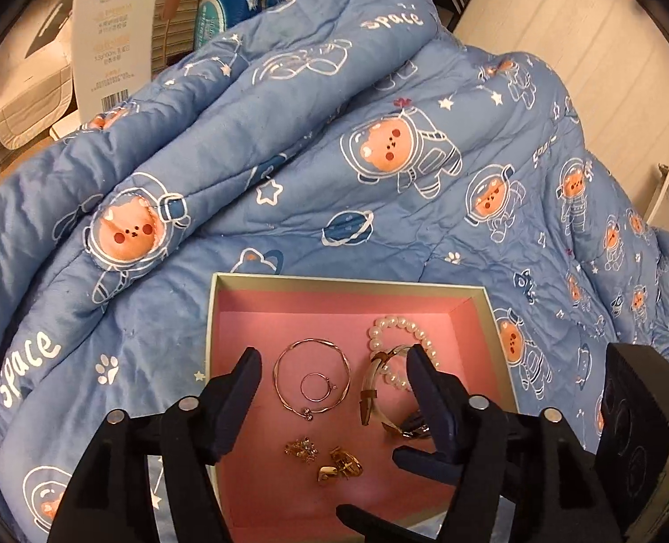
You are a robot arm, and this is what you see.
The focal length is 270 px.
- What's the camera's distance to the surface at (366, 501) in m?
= 0.129
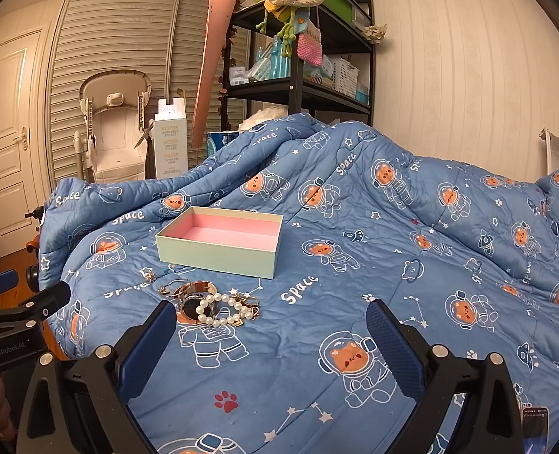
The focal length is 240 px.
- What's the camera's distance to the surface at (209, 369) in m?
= 0.193
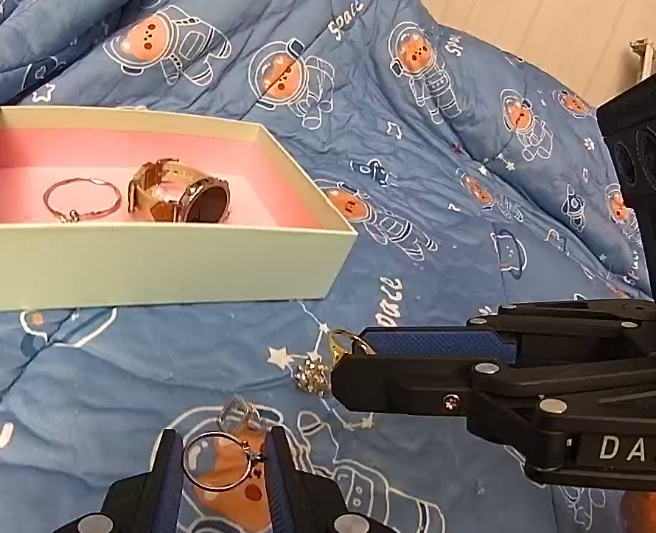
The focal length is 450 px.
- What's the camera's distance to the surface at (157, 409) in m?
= 0.167
